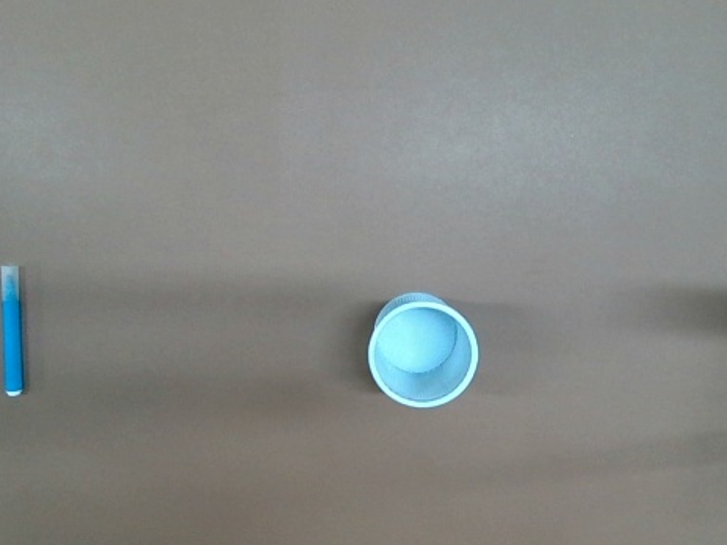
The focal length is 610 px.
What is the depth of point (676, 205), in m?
0.558
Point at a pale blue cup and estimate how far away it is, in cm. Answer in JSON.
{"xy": [420, 351], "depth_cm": 58.9}
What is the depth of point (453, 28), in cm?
53.0
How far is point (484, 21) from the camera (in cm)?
52.8
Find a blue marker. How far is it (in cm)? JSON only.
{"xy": [11, 329], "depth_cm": 59.4}
